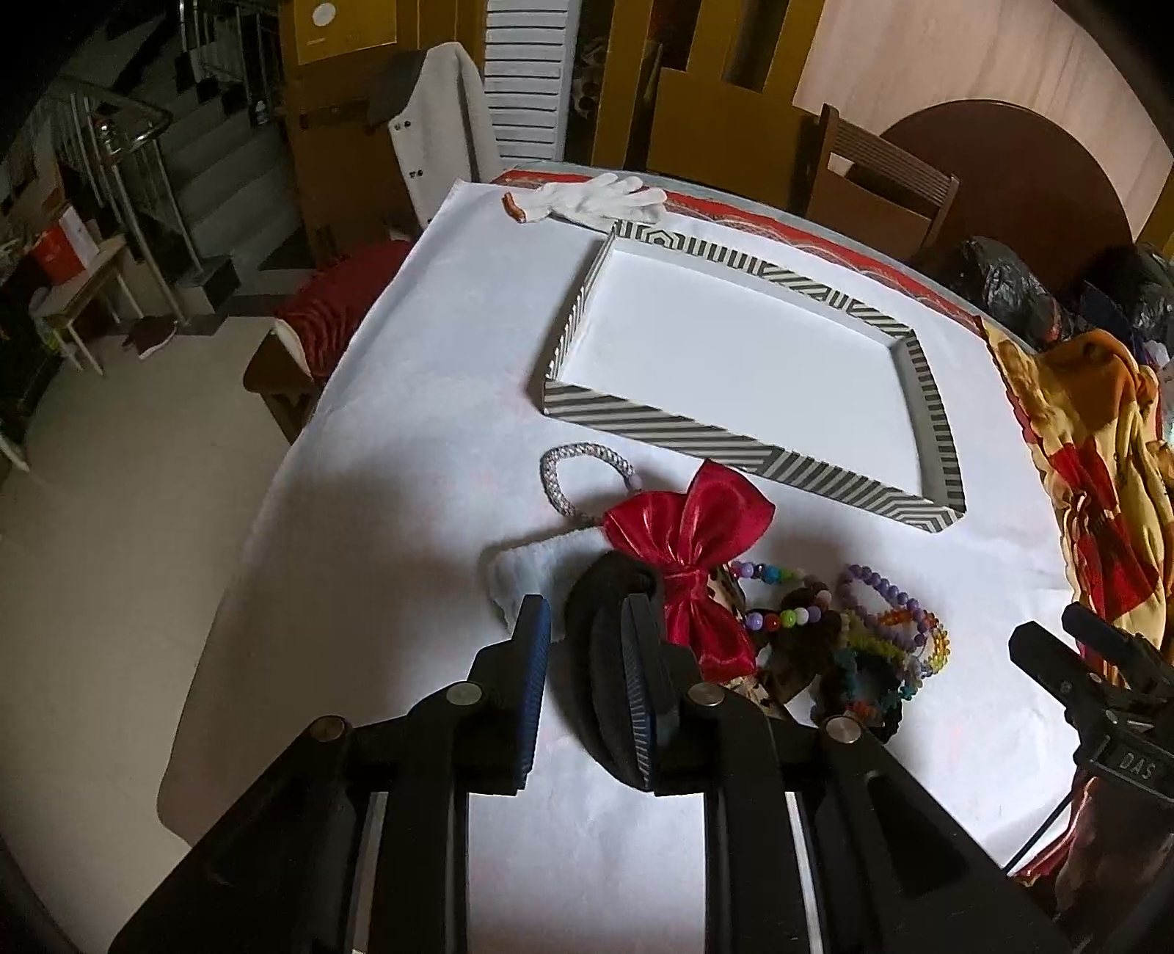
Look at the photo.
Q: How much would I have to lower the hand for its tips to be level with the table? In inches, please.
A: 4.3 inches.
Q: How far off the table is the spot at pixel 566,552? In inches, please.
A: 1.4 inches.
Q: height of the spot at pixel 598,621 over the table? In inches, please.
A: 2.7 inches.
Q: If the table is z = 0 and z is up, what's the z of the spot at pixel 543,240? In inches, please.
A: 0.0 inches.
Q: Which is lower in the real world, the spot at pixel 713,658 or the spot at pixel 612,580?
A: The spot at pixel 713,658.
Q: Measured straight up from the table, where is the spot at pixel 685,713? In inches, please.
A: 6.1 inches.
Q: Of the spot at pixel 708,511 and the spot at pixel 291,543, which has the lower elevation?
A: The spot at pixel 291,543.
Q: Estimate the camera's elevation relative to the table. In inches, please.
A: 9.4 inches.
